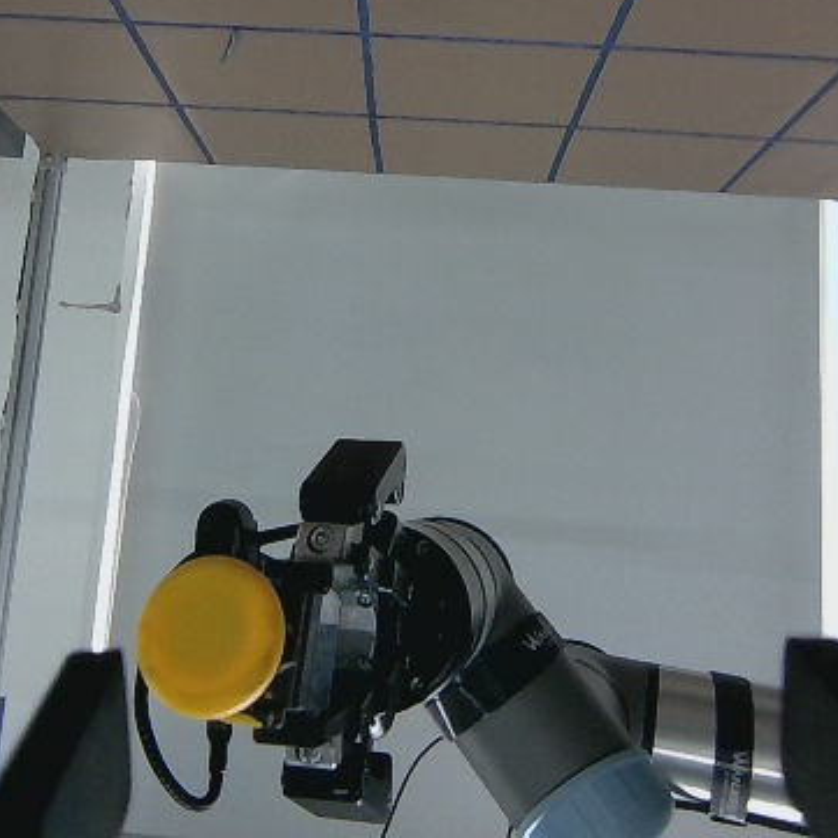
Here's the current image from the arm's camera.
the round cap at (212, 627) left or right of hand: left
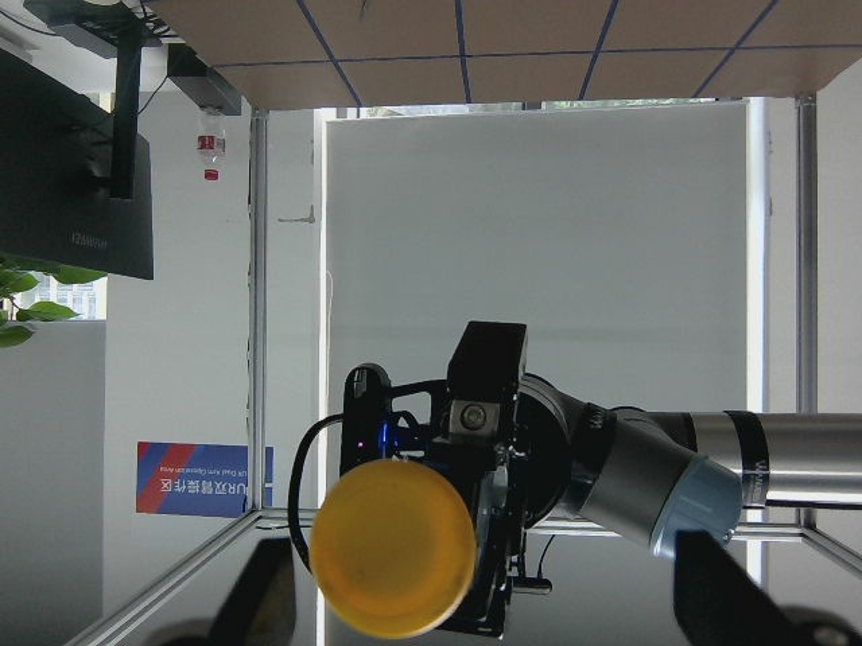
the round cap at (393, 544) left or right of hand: left
